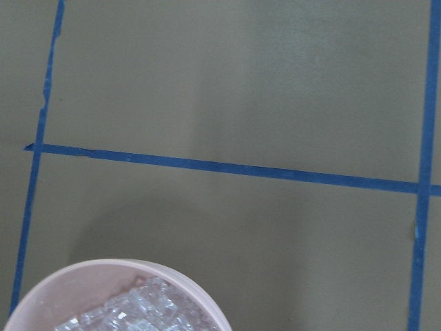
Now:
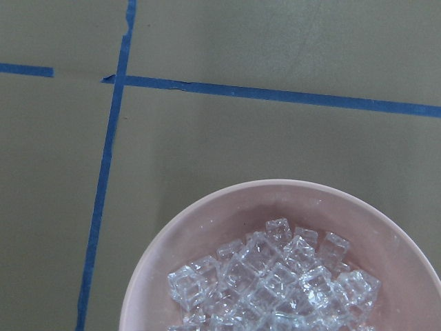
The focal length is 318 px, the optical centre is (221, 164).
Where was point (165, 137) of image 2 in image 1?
[73, 198]
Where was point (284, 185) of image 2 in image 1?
[115, 265]
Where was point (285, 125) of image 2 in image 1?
[173, 188]
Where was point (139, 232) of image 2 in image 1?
hidden
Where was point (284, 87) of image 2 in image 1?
[172, 154]
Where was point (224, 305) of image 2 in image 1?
out of view
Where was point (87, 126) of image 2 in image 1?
[12, 188]
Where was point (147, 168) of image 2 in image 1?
[59, 226]
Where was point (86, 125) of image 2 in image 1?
[11, 188]
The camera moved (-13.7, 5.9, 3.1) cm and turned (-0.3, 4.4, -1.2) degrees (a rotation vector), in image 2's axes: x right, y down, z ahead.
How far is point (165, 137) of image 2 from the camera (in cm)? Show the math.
Same point in image 1: (73, 198)
Lens distortion: small
Corrected for the turn = (73, 198) rotated by (0.3, -4.4, 1.2) degrees = (42, 194)
Shift in x = 42 − 165 = -123 px
Pixels from centre = 42 − 221 = -179 px
Depth = (focal length × move right − pixels from centre × move ahead) ÷ shift = (318 × (-13.7) − (-179) × 3.1) ÷ (-123) = (-4356.6 − (-554.9)) ÷ (-123) = -3801.7 ÷ (-123) = 30.9 cm
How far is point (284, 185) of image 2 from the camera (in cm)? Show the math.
Same point in image 1: (115, 265)
Lens distortion: small
Corrected for the turn = (115, 265) rotated by (0.3, -4.4, 1.2) degrees = (85, 264)
Shift in x = 85 − 284 = -199 px
Pixels from centre = 85 − 221 = -136 px
Depth = (focal length × move right − pixels from centre × move ahead) ÷ shift = (318 × (-13.7) − (-136) × 3.1) ÷ (-199) = (-4356.6 − (-421.6)) ÷ (-199) = -3935 ÷ (-199) = 19.8 cm
